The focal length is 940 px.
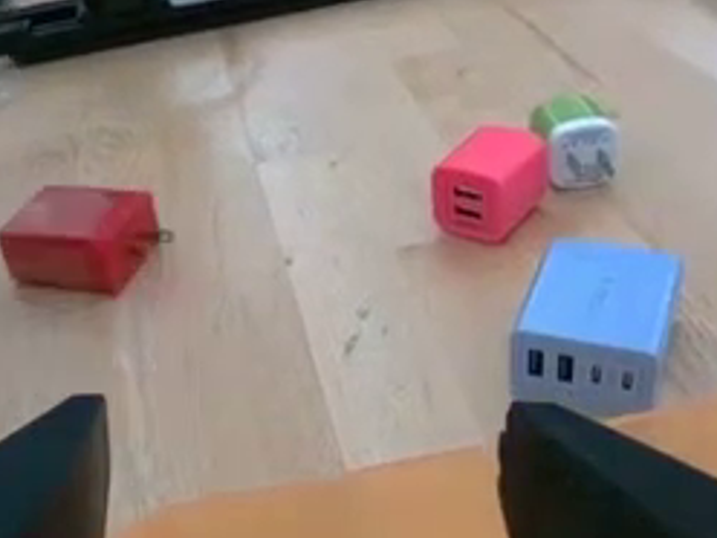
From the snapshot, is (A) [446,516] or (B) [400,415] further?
(B) [400,415]

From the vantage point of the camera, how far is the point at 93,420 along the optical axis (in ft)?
0.309

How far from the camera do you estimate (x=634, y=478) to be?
86mm

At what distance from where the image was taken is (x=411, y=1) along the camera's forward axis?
25.04 inches

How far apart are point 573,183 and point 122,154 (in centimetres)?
23.1

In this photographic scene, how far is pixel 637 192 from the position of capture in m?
0.421

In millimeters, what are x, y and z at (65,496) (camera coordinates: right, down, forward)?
(-26, 20, 81)

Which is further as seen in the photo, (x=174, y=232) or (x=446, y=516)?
(x=174, y=232)

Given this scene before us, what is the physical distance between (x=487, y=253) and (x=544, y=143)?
0.199 ft

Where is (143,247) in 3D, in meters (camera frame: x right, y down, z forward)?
(-0.096, -0.010, 0.405)

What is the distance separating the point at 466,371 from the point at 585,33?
30.3 centimetres

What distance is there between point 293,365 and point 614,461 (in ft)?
0.848

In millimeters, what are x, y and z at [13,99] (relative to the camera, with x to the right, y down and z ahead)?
(-219, -107, 567)

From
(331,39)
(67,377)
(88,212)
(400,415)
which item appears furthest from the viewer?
(331,39)

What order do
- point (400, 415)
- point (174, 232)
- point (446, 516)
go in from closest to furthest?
point (446, 516) < point (400, 415) < point (174, 232)

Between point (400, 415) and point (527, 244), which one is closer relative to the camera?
point (400, 415)

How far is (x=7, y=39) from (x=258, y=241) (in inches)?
12.17

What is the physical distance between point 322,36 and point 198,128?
13.4 centimetres

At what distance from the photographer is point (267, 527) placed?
21.3 cm

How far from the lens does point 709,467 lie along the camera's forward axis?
9.32 inches

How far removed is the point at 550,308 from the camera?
1.041 feet

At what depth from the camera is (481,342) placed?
347 mm

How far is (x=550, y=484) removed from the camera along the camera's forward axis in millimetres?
96
